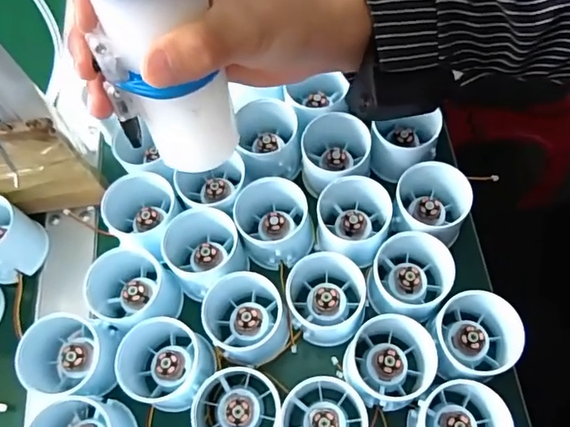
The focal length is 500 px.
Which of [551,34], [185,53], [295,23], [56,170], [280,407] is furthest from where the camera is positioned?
[56,170]

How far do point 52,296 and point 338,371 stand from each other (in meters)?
0.24

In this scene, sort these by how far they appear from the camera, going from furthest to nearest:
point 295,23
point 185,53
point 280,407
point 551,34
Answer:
point 551,34 > point 280,407 > point 295,23 > point 185,53

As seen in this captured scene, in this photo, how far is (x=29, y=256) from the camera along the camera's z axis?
396mm

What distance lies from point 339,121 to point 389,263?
114mm

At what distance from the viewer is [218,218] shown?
360 mm

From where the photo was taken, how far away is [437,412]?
31.8 centimetres

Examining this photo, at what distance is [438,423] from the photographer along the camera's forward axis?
0.32 meters

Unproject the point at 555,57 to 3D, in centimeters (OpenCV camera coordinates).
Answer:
(18.9, -10.9, 34.6)

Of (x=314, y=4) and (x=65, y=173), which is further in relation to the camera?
(x=65, y=173)

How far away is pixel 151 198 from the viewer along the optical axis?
398 mm

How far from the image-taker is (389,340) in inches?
13.88

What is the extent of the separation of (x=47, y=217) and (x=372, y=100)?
28.3 centimetres

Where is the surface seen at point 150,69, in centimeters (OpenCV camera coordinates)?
(-6.1, -6.5, 23.2)

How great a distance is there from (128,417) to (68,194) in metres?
0.17

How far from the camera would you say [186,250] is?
15.18 inches

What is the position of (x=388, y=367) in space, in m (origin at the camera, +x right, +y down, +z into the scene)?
(0.066, 0.098, 0.317)

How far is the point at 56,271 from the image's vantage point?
1.370 ft

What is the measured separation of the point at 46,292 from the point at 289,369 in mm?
207

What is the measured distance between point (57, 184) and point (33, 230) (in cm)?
4.7

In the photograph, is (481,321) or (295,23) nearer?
(295,23)

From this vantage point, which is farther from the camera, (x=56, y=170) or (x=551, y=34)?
(x=56, y=170)

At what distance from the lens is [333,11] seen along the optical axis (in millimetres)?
286
